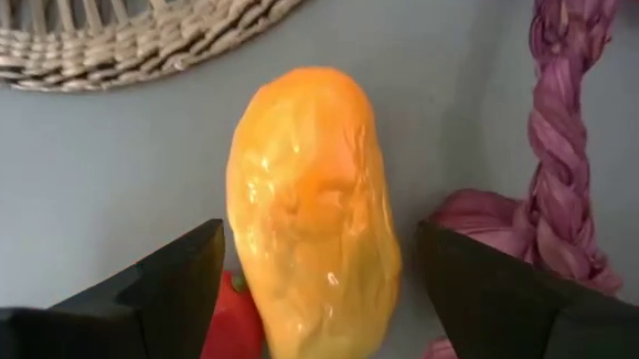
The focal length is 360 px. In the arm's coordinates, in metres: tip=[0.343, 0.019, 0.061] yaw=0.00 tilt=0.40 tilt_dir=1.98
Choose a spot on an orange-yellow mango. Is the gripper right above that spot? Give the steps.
Orange-yellow mango: pixel (312, 213)
Going straight down, the gripper lands at: (323, 232)
Error right in the picture: about -0.003 m
Error up in the picture: about 0.005 m
Picture right, in the arm's axes = (cos(yaw), sin(yaw)) = (cos(0.00), sin(0.00)) = (1.000, 0.000)
Picture up, in the arm's axes = (-sin(yaw), cos(yaw)) = (0.000, 1.000)
Move = error right * picture right + error up * picture up = -0.003 * (1.000, 0.000) + 0.005 * (0.000, 1.000) = (-0.003, 0.005) m
New position = tip + move = (0.343, 0.019) + (-0.003, 0.005) = (0.340, 0.024) m
Distance to move = sqrt((-0.003)^2 + 0.005^2) = 0.006 m
Lined up (within 0.02 m)? 0.006 < 0.02, so yes
